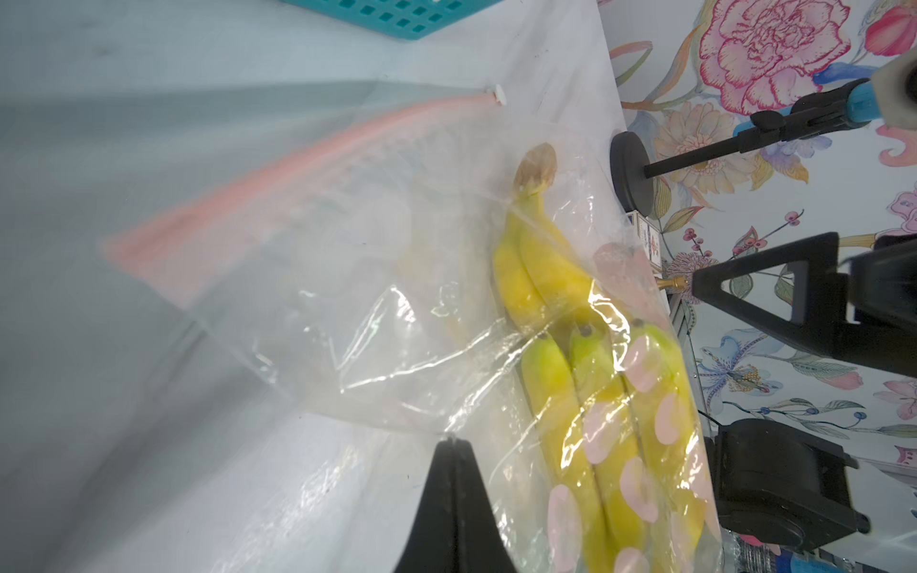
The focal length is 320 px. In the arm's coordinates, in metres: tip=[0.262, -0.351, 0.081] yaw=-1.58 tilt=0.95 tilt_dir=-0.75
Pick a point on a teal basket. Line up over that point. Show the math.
Teal basket: at (402, 18)
Where the gripper would land: (349, 419)
Gap right in the image ~ 0.005 m
Gap up in the image ~ 0.183 m
Image right, in the arm's axes = (cos(yaw), sin(yaw)) = (cos(-1.58), sin(-1.58)) = (-0.009, -1.000)
Image up, in the arm's axes = (-sin(yaw), cos(yaw)) = (1.000, -0.009)
Move = gap right * image right + gap up * image up = 0.005 * (-0.009, -1.000) + 0.183 * (1.000, -0.009) = (0.183, -0.007) m
New position = tip + move = (0.262, -0.351) + (0.183, -0.007) = (0.445, -0.358) m
Length of the move = sqrt(0.183**2 + (-0.007)**2) = 0.183 m
Lined up to begin with (within 0.02 m)? 0.183 >= 0.02, so no
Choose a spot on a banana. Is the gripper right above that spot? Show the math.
Banana: at (552, 400)
Where the gripper would land: (349, 419)
Gap right in the image ~ 0.110 m
Gap up in the image ~ 0.000 m
Image right, in the arm's axes = (cos(yaw), sin(yaw)) = (cos(-1.58), sin(-1.58)) = (-0.009, -1.000)
Image up, in the arm's axes = (-sin(yaw), cos(yaw)) = (1.000, -0.009)
Move = gap right * image right + gap up * image up = 0.110 * (-0.009, -1.000) + 0.000 * (1.000, -0.009) = (-0.001, -0.110) m
New position = tip + move = (0.262, -0.351) + (-0.001, -0.110) = (0.261, -0.461) m
Length of the move = sqrt((-0.001)**2 + (-0.110)**2) = 0.110 m
Lined up (within 0.02 m)? 0.110 >= 0.02, so no
